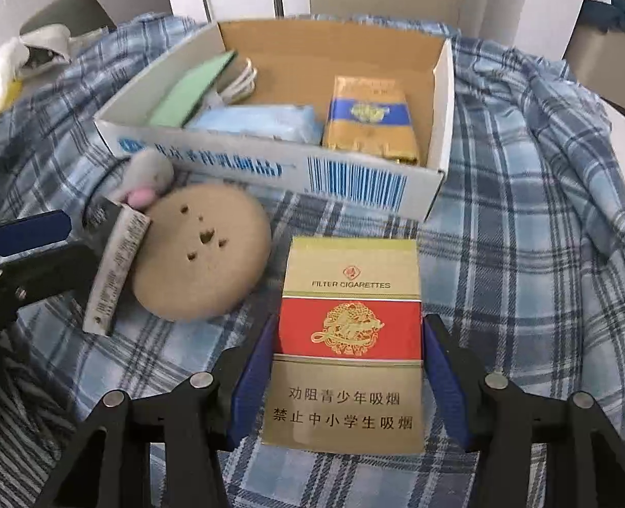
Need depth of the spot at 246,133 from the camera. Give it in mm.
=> 168
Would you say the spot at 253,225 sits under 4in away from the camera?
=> no
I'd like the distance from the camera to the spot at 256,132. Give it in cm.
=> 16.7
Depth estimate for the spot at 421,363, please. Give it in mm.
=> 102
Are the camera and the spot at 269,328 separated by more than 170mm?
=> no
